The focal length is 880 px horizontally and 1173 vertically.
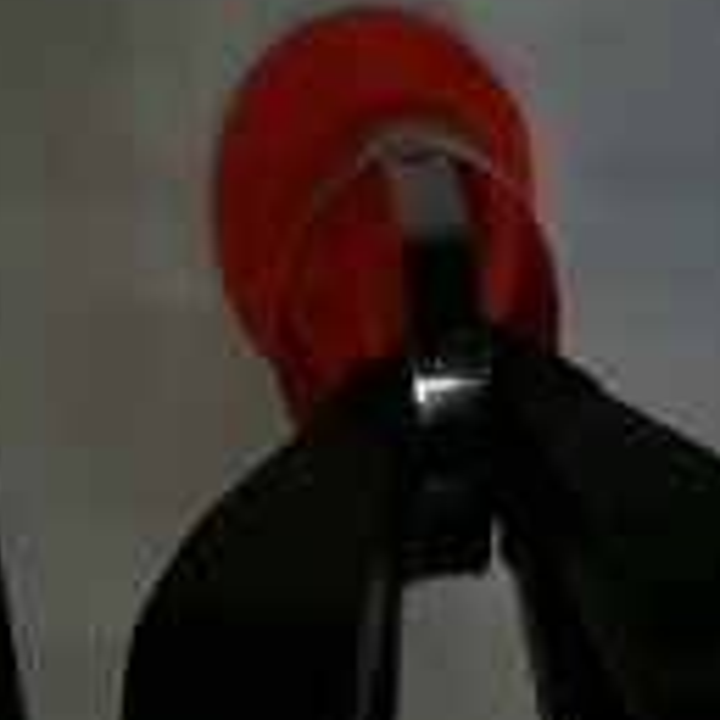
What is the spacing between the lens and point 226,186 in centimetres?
22.4

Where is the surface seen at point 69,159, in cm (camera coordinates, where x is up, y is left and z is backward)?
(4.1, 7.9, -23.7)

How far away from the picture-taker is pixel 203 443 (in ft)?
0.852

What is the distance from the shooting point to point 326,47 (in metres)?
0.214

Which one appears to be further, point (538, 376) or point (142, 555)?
point (142, 555)

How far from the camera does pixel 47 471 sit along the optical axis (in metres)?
0.264

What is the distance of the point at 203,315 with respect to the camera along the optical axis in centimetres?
24.9

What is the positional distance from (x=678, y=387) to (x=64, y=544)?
7.31 inches

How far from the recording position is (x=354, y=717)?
0.237 feet

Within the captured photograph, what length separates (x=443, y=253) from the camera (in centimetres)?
11.1

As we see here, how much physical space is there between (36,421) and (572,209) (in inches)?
6.31

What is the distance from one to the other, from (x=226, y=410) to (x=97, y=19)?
8.8cm

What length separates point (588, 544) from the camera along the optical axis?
0.086m

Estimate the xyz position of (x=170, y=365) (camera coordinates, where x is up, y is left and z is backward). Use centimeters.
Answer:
(-0.1, 5.4, -25.3)

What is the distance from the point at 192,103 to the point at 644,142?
0.123 metres

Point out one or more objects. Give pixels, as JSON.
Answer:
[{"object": "dough", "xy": [315, 159]}]

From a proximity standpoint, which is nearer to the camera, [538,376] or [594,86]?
[538,376]
